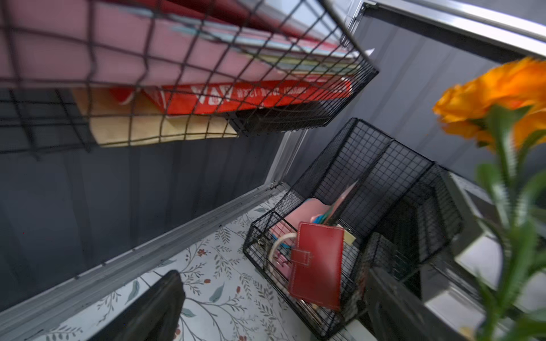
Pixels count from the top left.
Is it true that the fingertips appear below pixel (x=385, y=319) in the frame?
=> no
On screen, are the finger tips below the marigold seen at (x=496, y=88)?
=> yes
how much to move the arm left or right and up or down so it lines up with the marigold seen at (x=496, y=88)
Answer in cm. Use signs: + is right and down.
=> 15.1, -7.6
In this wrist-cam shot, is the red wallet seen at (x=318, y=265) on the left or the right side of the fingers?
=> right
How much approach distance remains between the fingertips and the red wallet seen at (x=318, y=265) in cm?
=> 13.3
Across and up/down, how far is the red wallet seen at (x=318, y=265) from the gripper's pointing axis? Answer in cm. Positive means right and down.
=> 6.8, 16.0
